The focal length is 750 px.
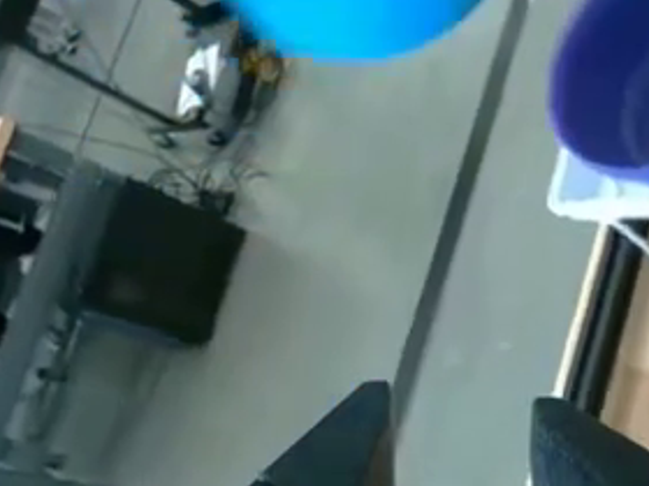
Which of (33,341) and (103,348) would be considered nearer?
(33,341)

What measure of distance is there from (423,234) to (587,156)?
1734mm

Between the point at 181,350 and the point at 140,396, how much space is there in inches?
12.40

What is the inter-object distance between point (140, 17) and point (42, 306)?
2286 mm

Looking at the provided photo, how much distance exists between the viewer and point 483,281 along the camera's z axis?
1.783m

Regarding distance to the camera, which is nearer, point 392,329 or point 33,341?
point 392,329

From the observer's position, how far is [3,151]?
2.656m

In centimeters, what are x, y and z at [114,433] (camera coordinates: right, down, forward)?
(-84.5, 78.2, 308.7)

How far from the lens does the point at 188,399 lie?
2.713 m

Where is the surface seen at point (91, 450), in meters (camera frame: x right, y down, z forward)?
(-0.970, 0.875, 3.190)

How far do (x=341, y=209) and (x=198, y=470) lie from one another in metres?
0.986

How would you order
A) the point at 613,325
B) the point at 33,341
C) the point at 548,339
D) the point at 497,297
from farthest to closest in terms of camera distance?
the point at 33,341, the point at 497,297, the point at 548,339, the point at 613,325

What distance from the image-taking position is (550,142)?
1.786m

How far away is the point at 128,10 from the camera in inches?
173.92

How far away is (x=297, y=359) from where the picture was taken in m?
2.281

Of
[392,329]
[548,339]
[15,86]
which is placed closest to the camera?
[548,339]

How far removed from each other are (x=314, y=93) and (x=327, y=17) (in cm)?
263.3

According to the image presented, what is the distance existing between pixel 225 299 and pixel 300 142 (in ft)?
2.088

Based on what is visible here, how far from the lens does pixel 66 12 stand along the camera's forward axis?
14.091 ft

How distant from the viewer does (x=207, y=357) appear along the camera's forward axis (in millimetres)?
2724

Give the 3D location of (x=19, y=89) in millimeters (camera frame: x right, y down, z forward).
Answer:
(-1505, -758, 3943)

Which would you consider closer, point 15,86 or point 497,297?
point 497,297

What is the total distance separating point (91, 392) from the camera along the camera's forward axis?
321.5cm
